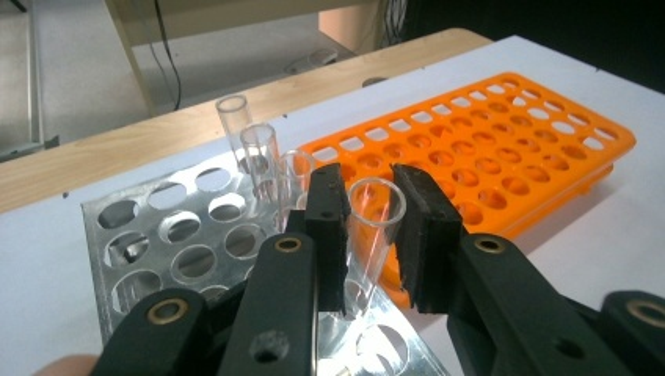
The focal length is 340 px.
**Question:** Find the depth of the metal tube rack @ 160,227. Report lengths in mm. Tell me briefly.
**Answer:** The metal tube rack @ 160,227 is at a depth of 157 millimeters.

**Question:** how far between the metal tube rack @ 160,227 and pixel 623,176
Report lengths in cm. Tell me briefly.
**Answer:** A string stretched from the metal tube rack @ 160,227 to pixel 623,176 would measure 36.9 centimeters.

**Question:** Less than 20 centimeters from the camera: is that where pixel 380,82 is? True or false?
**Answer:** false

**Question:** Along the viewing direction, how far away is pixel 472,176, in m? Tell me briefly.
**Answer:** Pixel 472,176 is at a depth of 0.226 meters.

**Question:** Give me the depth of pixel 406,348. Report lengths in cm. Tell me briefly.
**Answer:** The range from the camera to pixel 406,348 is 12.3 centimeters.

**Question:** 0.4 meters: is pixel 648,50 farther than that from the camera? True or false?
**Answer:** true

